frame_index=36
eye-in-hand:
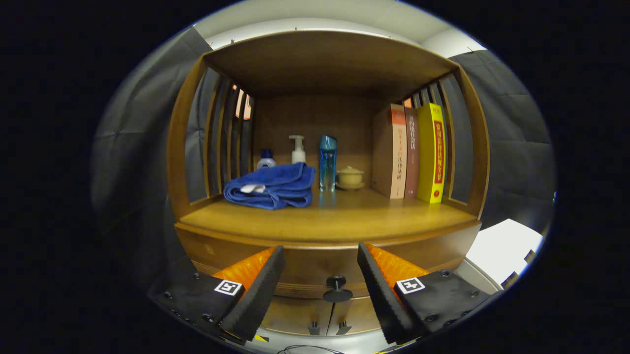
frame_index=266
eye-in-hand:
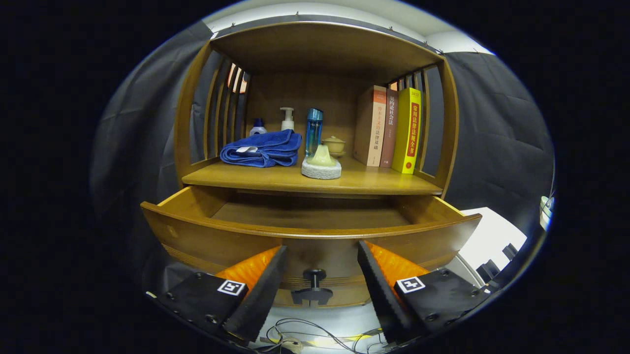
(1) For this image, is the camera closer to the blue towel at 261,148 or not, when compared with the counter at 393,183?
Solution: no
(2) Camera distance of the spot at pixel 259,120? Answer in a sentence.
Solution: In this image, the depth of the spot at pixel 259,120 is roughly 20.3 inches.
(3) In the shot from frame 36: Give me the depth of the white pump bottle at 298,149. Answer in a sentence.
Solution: The distance from the camera to the white pump bottle at 298,149 is 20.1 inches.
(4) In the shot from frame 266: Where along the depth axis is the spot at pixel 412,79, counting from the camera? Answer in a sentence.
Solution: The spot at pixel 412,79 appears at a camera distance of 13.5 inches.
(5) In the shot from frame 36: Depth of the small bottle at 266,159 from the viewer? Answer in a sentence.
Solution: The distance from the camera to the small bottle at 266,159 is 19.9 inches.
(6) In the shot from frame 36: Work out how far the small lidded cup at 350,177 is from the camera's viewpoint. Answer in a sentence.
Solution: The camera sees the small lidded cup at 350,177 at a depth of 18.5 inches.
